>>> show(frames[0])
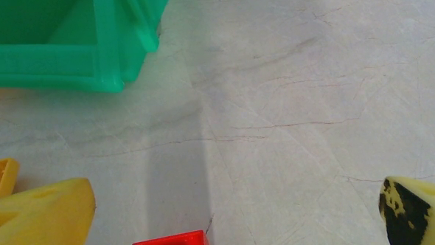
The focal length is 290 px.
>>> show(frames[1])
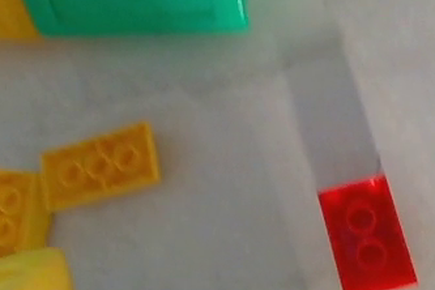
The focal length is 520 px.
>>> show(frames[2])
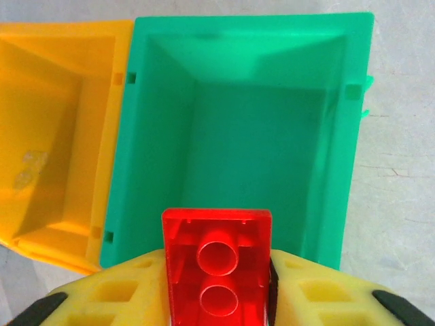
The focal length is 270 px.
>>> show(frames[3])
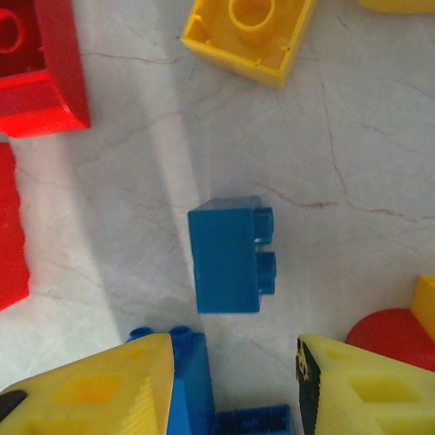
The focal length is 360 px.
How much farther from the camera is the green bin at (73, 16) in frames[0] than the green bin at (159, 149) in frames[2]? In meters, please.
0.097 meters
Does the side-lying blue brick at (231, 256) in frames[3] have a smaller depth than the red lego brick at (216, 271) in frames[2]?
nope
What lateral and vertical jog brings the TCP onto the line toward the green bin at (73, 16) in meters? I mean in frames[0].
left by 0.153 meters; up by 0.009 meters
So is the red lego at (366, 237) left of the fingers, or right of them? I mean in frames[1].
right
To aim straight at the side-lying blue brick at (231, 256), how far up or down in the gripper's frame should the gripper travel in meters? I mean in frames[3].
up by 0.017 meters
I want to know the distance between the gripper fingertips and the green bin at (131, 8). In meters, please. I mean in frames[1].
roughly 0.203 meters
